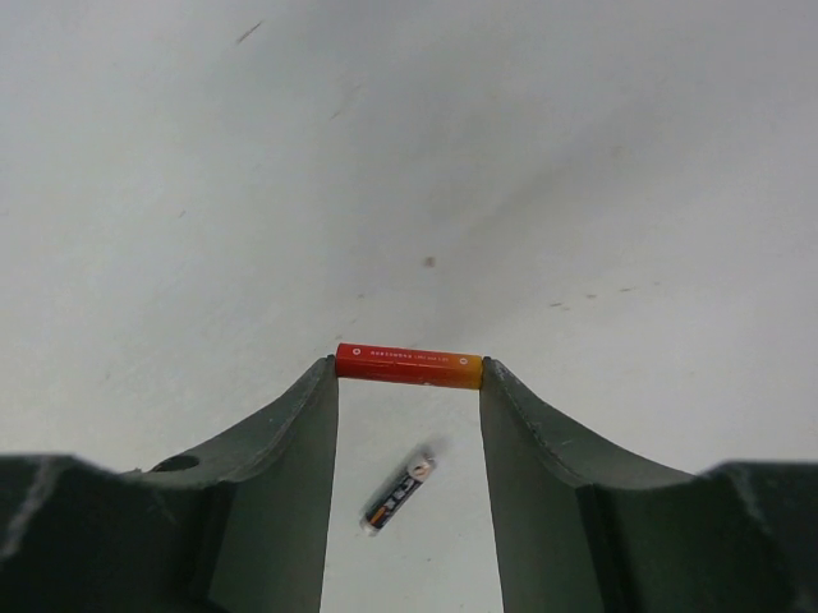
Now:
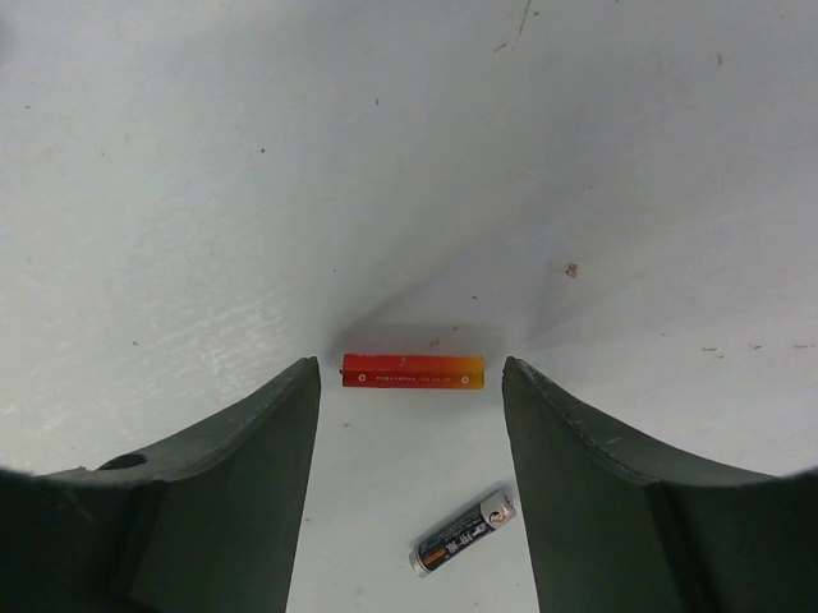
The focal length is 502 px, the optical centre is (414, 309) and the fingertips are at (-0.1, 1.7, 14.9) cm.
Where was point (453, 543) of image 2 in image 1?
[390, 500]
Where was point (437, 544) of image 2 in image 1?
[379, 504]
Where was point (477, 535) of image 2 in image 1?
[408, 490]
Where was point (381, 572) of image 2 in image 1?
[341, 541]
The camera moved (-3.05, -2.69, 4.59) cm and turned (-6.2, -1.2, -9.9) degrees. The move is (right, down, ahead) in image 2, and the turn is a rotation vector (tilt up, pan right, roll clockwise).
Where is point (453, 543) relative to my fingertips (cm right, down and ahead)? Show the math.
In image 1: (390, 500)
Lens distortion: small
Without the rotation = (390, 500) rotated by (6.2, 1.2, 9.9) degrees = (374, 434)
Shift in y = 434 - 543 = -109 px
Pixels from centre = 434 - 309 = 125 px
Depth = (focal length · move down - pixels from centre · move ahead) / shift = (502 · (-2.69) - 125 · 4.59) / (-109) = (-1350.38 - 573.75) / (-109) = -1924.13 / (-109) = 17.7 cm
Right of the camera = (x - centre x) · depth / focal length = (453 - 414) · 17.7 / 502 = 1.4 cm
Down from the camera = (y - centre y) · depth / focal length = (543 - 309) · 17.7 / 502 = 8.3 cm
From the fingertips = (right, down, depth) - fingertips = (1.4, 8.3, 17.7) - (-0.1, 1.7, 14.9) = (1.5, 6.6, 2.8) cm
Between the fingers? no
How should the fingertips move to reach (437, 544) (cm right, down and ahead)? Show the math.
In image 1: (379, 504)
Lens distortion: small
Without the rotation = (379, 504) rotated by (6.2, 1.2, 9.9) degrees = (363, 436)
Shift in y = 436 - 544 = -108 px
Pixels from centre = 436 - 309 = 127 px
Depth = (focal length · move down - pixels from centre · move ahead) / shift = (502 · (-2.69) - 127 · 4.59) / (-108) = (-1350.38 - 582.93) / (-108) = -1933.31 / (-108) = 17.9 cm
Right of the camera = (x - centre x) · depth / focal length = (437 - 414) · 17.9 / 502 = 0.8 cm
Down from the camera = (y - centre y) · depth / focal length = (544 - 309) · 17.9 / 502 = 8.4 cm
From the fingertips = (right, down, depth) - fingertips = (0.8, 8.4, 17.9) - (-0.1, 1.7, 14.9) = (0.9, 6.7, 3.0) cm
Between the fingers? no
